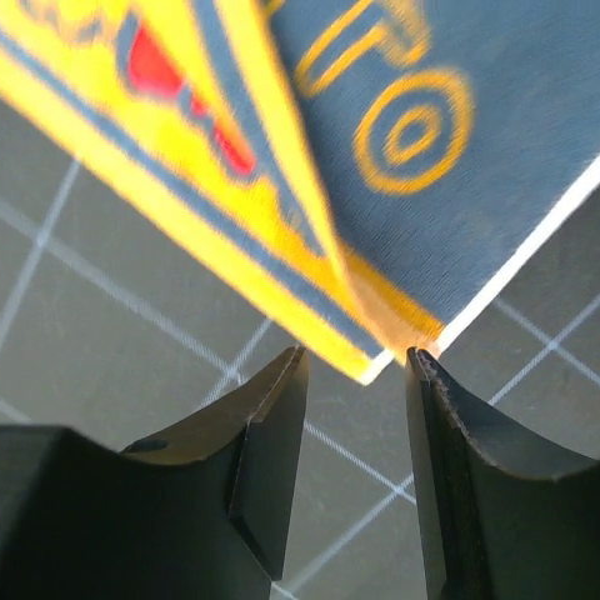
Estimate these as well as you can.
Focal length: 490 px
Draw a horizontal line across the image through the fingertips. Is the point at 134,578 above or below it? below
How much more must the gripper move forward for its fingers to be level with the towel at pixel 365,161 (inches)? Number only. 3.0
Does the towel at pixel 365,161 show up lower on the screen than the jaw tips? no
